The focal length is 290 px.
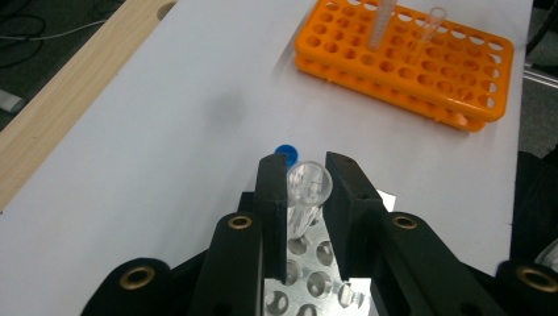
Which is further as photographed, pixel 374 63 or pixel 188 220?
pixel 374 63

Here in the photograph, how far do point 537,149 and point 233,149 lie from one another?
126.4 centimetres

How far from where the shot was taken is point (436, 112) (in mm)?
332

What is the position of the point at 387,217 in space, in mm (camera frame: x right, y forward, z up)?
(28, 74, -15)

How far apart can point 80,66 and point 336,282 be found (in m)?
0.441

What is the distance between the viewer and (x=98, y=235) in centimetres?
29.1

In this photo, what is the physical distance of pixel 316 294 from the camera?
8.04 inches

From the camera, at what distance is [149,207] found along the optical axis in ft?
0.994

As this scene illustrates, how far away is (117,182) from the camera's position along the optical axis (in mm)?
314

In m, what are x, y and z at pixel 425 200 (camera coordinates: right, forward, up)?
(0.160, 0.311, -0.046)

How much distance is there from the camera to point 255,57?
38.8cm

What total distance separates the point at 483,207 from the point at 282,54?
0.998 feet

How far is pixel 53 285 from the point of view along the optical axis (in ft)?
0.891

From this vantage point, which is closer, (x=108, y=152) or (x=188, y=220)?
(x=188, y=220)

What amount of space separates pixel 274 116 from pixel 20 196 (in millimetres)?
292

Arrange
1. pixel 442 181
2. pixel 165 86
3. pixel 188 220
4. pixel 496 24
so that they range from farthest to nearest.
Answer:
pixel 496 24 > pixel 165 86 > pixel 442 181 > pixel 188 220

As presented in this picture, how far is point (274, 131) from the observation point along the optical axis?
1.125 feet
